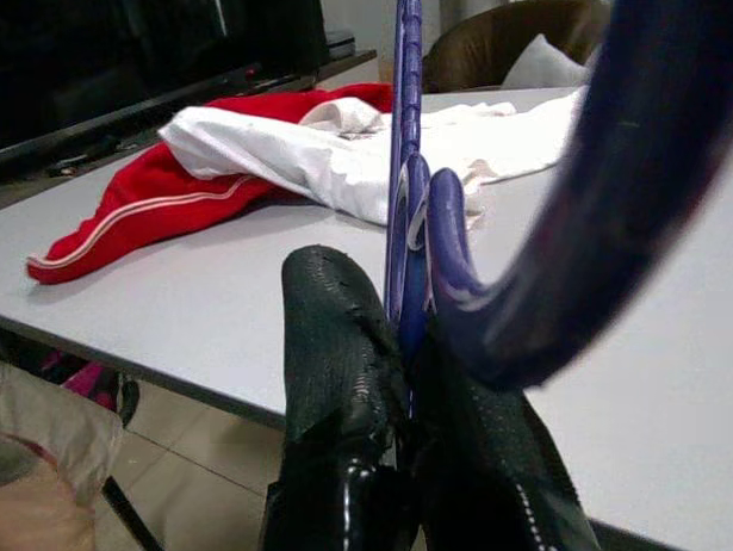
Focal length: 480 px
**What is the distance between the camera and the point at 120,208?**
44.1 centimetres or so.

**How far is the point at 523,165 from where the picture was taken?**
The depth is 47.2 centimetres.

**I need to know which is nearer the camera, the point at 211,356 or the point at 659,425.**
The point at 659,425 is closer.

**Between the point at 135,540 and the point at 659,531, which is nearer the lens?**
The point at 659,531 is closest.

